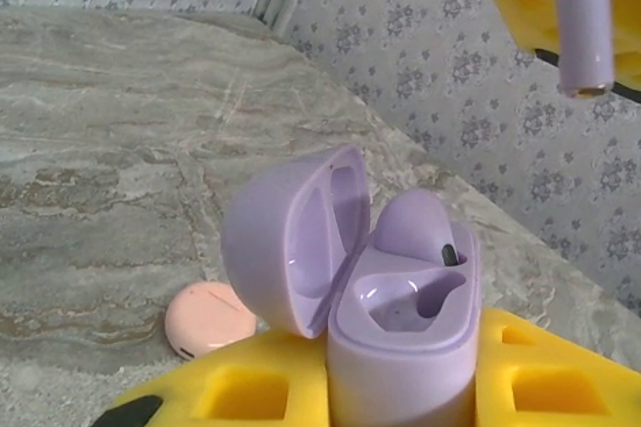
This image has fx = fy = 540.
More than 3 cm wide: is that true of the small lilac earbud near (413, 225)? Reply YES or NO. NO.
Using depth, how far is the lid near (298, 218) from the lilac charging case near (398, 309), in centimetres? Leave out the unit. 2.1
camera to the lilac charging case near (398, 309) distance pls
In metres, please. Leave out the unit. 0.079
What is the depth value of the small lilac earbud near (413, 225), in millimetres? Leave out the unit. 87
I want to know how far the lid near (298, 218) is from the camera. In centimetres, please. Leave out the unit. 7.0
